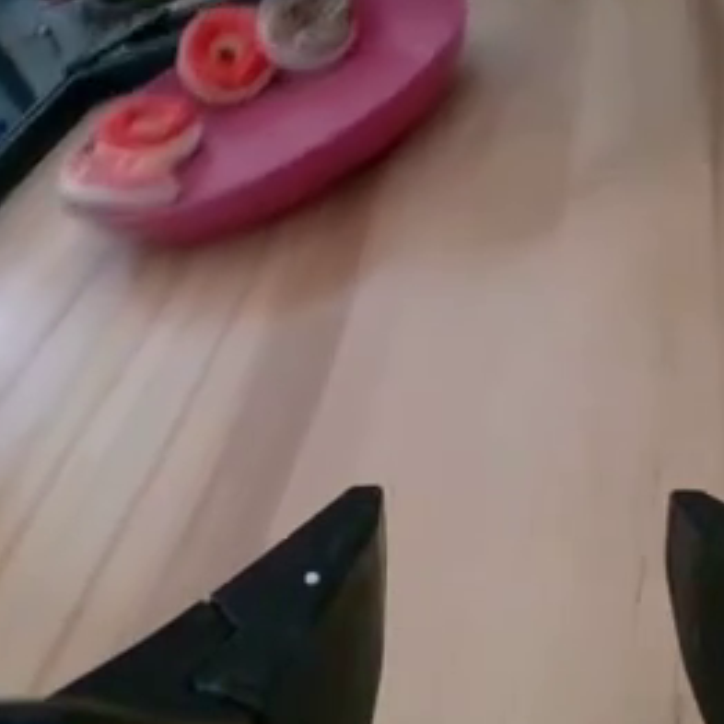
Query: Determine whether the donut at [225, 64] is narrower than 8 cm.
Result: Yes
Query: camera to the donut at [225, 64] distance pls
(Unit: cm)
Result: 45.0
